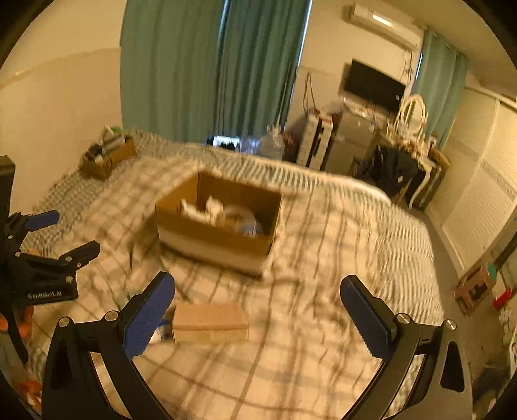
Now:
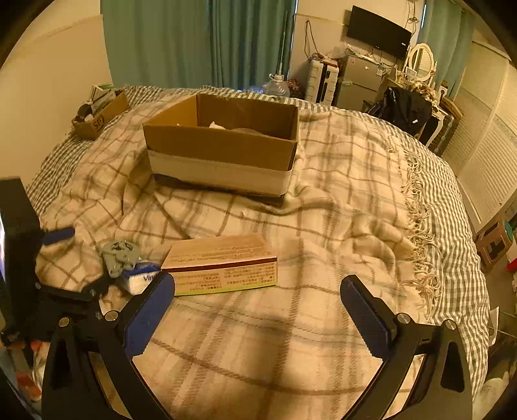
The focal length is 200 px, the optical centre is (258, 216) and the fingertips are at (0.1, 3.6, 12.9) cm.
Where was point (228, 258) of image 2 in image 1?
[216, 321]
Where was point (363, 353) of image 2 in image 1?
[302, 389]
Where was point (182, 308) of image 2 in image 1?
[185, 350]
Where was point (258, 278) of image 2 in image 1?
[236, 336]
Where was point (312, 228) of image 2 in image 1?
[280, 300]
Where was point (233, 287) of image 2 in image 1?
[219, 340]
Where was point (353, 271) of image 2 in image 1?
[308, 334]
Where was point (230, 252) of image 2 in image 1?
[217, 317]
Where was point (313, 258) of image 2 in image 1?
[276, 324]
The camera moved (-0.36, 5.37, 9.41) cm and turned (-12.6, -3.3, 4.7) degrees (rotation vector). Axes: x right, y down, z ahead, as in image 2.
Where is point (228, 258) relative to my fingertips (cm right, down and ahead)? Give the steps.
Same point in image 1: (216, 321)
Lens distortion: too large to triangulate
Depth ≈ 17.1 cm
Right of the camera = (x - centre x) × depth / focal length = (228 - 258) × 17.1 / 200 = -2.6 cm
Down from the camera = (y - centre y) × depth / focal length = (258 - 216) × 17.1 / 200 = 3.6 cm
Offset = (right, down, depth) - fingertips = (-2.6, 3.6, 17.1) - (0.1, 3.6, 12.9) = (-2.7, 0.0, 4.2) cm
Between the fingers? no
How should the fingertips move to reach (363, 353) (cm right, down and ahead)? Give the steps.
Same point in image 1: (302, 389)
Lens distortion: too large to triangulate
Depth ≈ 11.7 cm
Right of the camera ≈ 8.6 cm
Down from the camera ≈ 11.2 cm
Offset = (right, down, depth) - fingertips = (8.6, 11.2, 11.7) - (0.1, 3.6, 12.9) = (8.5, 7.6, -1.2) cm
Between the fingers? no
